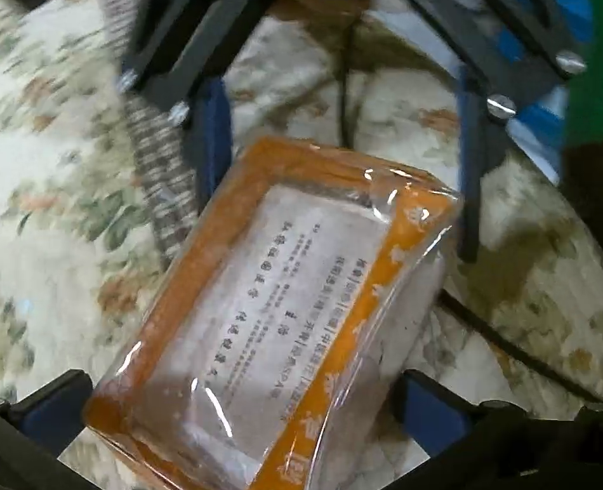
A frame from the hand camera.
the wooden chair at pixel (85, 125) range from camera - can't see any wooden chair
